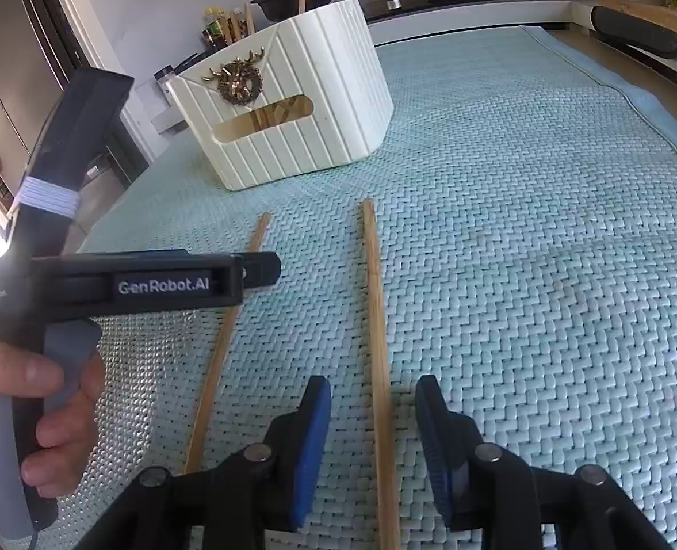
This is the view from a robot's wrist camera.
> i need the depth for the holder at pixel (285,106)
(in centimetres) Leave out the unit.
25.3
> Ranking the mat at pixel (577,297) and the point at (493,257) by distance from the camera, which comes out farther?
point at (493,257)
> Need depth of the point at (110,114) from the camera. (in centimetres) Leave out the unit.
11.3
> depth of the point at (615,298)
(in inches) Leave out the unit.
4.5
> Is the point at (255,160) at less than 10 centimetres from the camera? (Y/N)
N
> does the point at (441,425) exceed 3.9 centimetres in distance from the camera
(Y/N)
Y
